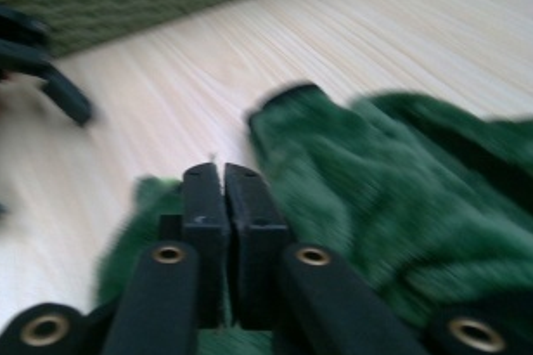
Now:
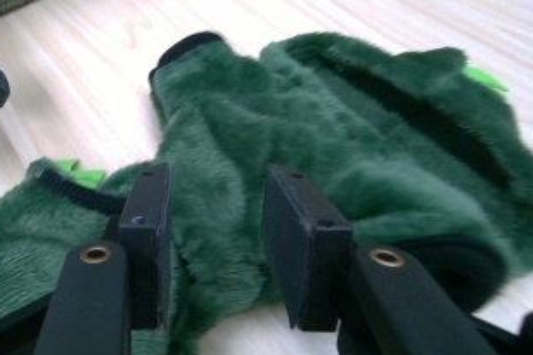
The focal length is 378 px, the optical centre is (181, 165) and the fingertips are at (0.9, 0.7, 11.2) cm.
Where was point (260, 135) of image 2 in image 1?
[369, 176]
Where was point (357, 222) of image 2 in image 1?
[467, 264]
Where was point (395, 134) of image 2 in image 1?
[481, 191]
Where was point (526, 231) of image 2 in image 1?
out of view
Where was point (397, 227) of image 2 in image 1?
[513, 275]
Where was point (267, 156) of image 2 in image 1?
[376, 195]
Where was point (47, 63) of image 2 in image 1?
[150, 90]
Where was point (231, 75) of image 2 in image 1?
[333, 122]
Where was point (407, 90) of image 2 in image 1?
[498, 154]
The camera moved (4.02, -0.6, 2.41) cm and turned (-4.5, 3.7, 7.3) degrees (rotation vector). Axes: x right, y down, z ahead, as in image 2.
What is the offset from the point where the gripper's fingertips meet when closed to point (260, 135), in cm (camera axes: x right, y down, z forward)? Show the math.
In image 1: (369, 176)
Lens distortion: small
Without the rotation = (369, 176) rotated by (4.5, -3.7, -7.3) degrees = (338, 125)
Shift in x = 338 - 260 = 78 px
Pixels from centre = 338 - 181 = 157 px
Depth = (focal length * move right - pixels from centre * move ahead) / shift = (378 * 4.02 - 157 * 2.41) / 78 = (1519.56 - 378.37) / 78 = 1141.19 / 78 = 14.6 cm
Right of the camera = (x - centre x) * depth / focal length = (260 - 181) * 14.6 / 378 = 3.1 cm
Down from the camera = (y - centre y) * depth / focal length = (135 - 165) * 14.6 / 378 = -1.2 cm
From the fingertips = (right, down, depth) - fingertips = (3.1, -1.2, 14.6) - (0.9, 0.7, 11.2) = (2.2, -1.9, 3.4) cm
If I closed now, would that point be between the fingertips? no
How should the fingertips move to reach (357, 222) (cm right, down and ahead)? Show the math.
In image 1: (467, 264)
Lens distortion: small
Without the rotation = (467, 264) rotated by (4.5, -3.7, -7.3) degrees = (435, 196)
Shift in x = 435 - 357 = 78 px
Pixels from centre = 435 - 181 = 254 px
Depth = (focal length * move right - pixels from centre * move ahead) / shift = (378 * 4.02 - 254 * 2.41) / 78 = (1519.56 - 612.14) / 78 = 907.42 / 78 = 11.6 cm
Right of the camera = (x - centre x) * depth / focal length = (357 - 181) * 11.6 / 378 = 5.4 cm
Down from the camera = (y - centre y) * depth / focal length = (222 - 165) * 11.6 / 378 = 1.7 cm
From the fingertips = (right, down, depth) - fingertips = (5.4, 1.7, 11.6) - (0.9, 0.7, 11.2) = (4.5, 1.0, 0.4) cm
If I closed now, would that point be between the fingertips? maybe
